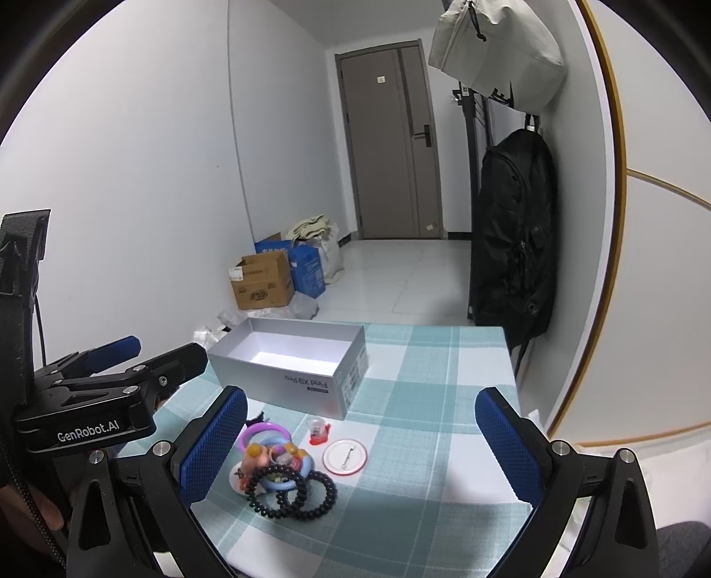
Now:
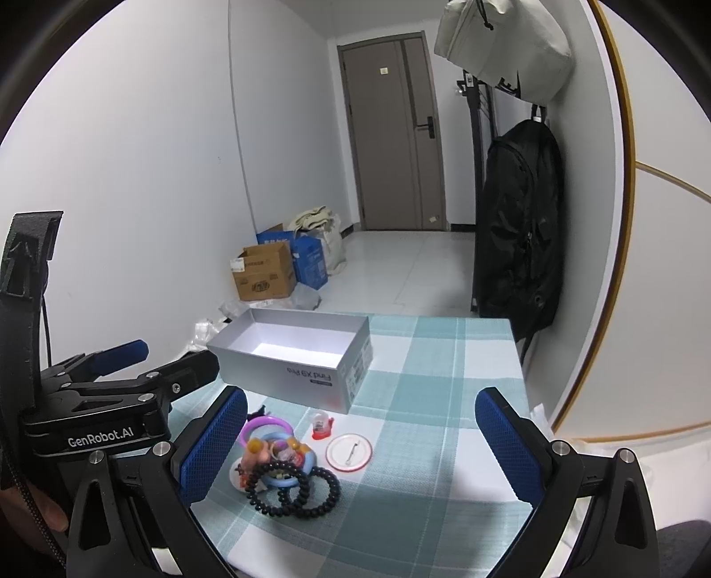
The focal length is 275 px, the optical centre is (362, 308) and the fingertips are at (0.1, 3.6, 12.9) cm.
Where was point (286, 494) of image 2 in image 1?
[284, 496]
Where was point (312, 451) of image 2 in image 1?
[309, 456]
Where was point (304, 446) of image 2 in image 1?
[301, 451]
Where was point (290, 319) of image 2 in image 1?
[288, 328]
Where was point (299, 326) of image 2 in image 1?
[297, 335]
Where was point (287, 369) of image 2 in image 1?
[285, 376]
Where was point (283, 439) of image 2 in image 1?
[281, 443]
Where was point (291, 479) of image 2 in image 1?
[289, 482]
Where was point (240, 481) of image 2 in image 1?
[240, 484]
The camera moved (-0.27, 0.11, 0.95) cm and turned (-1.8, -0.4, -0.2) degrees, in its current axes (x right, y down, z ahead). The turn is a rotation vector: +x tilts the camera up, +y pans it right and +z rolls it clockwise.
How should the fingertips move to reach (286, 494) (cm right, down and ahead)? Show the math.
Same point in image 1: (284, 496)
Lens distortion: too large to triangulate
Estimated depth ~ 18.2 cm
Right of the camera ~ -6.2 cm
Down from the camera ~ 15.2 cm
Offset = (right, down, depth) - fingertips = (-6.2, 15.2, 18.2) - (0.1, 3.6, 12.9) = (-6.3, 11.6, 5.3) cm
Is that point where the fingertips would close? no
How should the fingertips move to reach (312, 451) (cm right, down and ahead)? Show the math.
Same point in image 1: (309, 456)
Lens distortion: too large to triangulate
Estimated depth ~ 21.1 cm
Right of the camera ~ -4.3 cm
Down from the camera ~ 12.3 cm
Offset = (right, down, depth) - fingertips = (-4.3, 12.3, 21.1) - (0.1, 3.6, 12.9) = (-4.4, 8.7, 8.2) cm
Is that point where the fingertips would close? no
